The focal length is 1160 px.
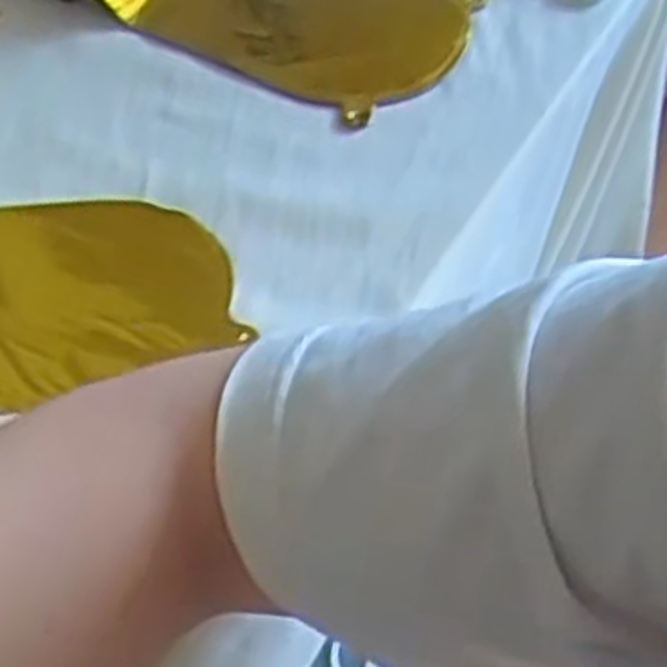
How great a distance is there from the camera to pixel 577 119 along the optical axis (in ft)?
1.982

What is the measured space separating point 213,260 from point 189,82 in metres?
0.113

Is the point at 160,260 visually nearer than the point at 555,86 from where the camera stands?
Yes

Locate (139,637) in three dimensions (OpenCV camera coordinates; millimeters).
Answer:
(-60, 94, 361)

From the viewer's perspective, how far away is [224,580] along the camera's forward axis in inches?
14.43

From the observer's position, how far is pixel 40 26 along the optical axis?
0.590 meters

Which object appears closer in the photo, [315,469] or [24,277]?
[315,469]

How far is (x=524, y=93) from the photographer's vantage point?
1.840 feet

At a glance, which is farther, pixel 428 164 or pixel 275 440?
pixel 428 164

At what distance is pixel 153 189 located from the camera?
51.5 centimetres

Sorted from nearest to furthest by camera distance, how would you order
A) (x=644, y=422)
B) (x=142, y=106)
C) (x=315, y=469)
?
(x=644, y=422) < (x=315, y=469) < (x=142, y=106)

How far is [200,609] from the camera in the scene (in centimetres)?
36.9

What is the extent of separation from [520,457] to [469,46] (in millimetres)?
322

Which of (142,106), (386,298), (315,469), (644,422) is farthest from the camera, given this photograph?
(142,106)

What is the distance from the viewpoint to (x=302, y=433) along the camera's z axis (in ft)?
1.062

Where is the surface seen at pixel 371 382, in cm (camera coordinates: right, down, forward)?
(1.1, 1.4, 32.4)

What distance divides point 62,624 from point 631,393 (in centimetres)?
18.0

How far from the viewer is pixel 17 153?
0.527 meters

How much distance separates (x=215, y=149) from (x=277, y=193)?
4.0cm

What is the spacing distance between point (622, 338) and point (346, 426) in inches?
3.07

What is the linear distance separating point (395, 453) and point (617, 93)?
0.403 m

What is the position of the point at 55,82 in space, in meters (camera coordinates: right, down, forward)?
(-0.134, -0.121, 0.548)

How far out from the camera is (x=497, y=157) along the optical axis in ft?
1.771
